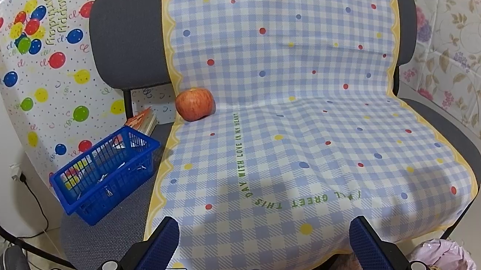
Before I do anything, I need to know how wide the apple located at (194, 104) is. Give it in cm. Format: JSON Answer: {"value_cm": 8.1}
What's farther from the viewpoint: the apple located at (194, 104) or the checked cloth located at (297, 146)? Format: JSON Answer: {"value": "apple"}
